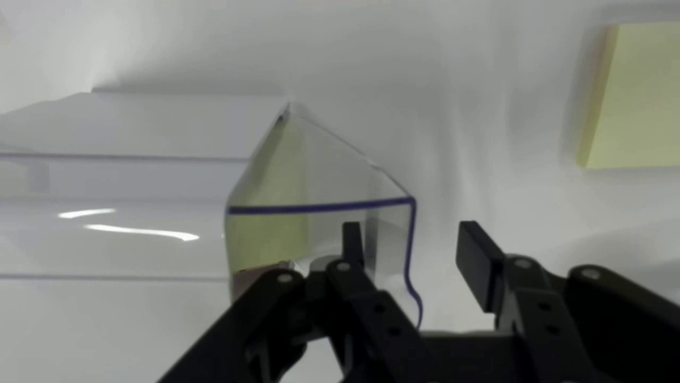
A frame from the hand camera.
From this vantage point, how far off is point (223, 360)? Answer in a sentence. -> The camera is 87mm from point (223, 360).
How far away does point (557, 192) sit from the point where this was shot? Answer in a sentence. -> Its depth is about 236mm.
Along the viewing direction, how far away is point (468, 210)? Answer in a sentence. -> It's 242mm away.
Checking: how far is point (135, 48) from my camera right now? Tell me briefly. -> Depth: 205mm.
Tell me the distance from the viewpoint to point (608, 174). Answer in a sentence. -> The depth is 231mm.
